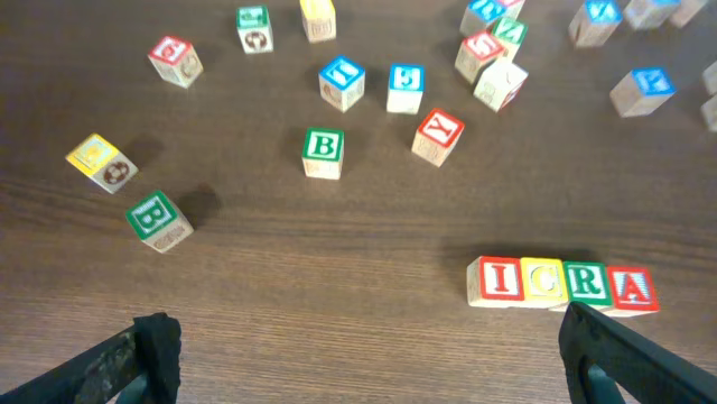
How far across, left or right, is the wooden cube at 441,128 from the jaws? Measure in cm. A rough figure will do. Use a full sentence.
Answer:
I need to move sideways to line up with the wooden cube at 441,128, and the move is 7cm right.
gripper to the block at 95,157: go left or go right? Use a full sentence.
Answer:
With the gripper as reference, the block at 95,157 sits to the left.
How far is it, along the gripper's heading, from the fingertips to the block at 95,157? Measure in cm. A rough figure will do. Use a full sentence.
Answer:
The approach depth from the fingertips to the block at 95,157 is about 20cm.
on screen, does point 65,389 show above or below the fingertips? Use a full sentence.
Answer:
In the picture, point 65,389 is below the fingertips.
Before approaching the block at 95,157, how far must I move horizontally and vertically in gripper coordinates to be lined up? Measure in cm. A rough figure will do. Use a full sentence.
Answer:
The in-plane displacement from the gripper axis to the block at 95,157 amounts to 21cm left and 2cm down.
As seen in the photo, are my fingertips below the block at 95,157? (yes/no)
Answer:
Yes.
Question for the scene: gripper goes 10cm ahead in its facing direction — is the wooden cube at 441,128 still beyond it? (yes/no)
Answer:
Yes
